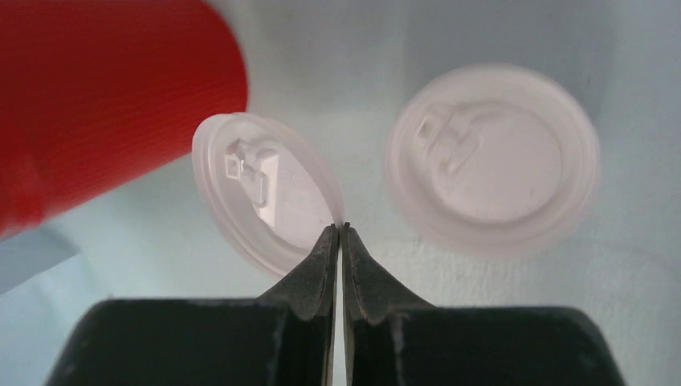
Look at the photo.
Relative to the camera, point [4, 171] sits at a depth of 13.1 centimetres.
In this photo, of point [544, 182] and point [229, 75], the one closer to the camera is point [544, 182].
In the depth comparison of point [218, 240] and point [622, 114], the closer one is point [622, 114].
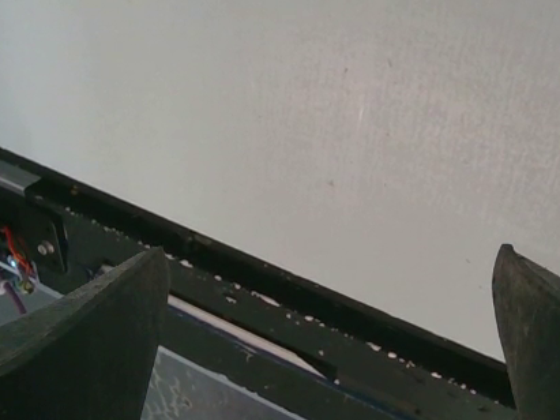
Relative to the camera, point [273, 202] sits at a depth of 40.1 centimetres.
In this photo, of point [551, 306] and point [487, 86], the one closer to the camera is point [551, 306].
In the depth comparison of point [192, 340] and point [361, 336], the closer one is point [361, 336].
